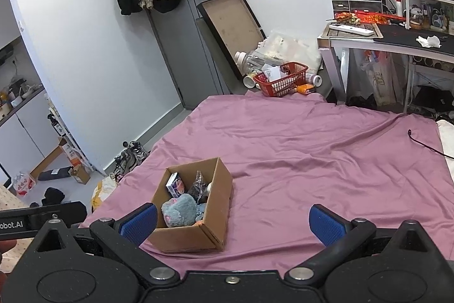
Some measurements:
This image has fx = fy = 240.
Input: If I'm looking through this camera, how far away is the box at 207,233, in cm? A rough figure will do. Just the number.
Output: 40
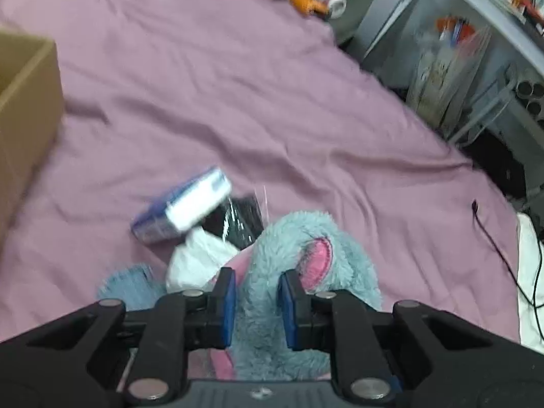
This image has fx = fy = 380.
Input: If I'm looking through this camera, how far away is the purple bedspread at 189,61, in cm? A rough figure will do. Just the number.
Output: 40
